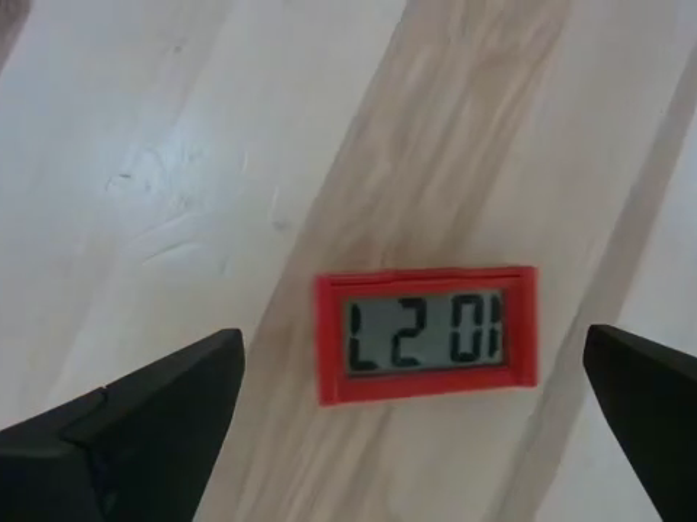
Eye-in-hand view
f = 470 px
I'd like to know the distance between the point at (34, 45) and the point at (257, 384). (Unit: mm)
110 millimeters
What is the depth value of the point at (684, 145)? (Unit: mm)
150 millimeters
Depth to the point at (82, 209), please. (Unit: mm)
133 millimeters
Depth to the point at (349, 141), please. (Unit: mm)
139 millimeters
Depth estimate for the point at (289, 450), please. (Unit: mm)
142 millimeters
Roughly how far is the point at (684, 145) from the point at (289, 450) in the actual scene? (Unit: mm)
162 millimeters
Is the point at (257, 384) nearer than 300 millimeters to the camera or not? True or false?
true
Along the viewing direction, how far away is the point at (233, 119)? (Unit: mm)
136 millimeters
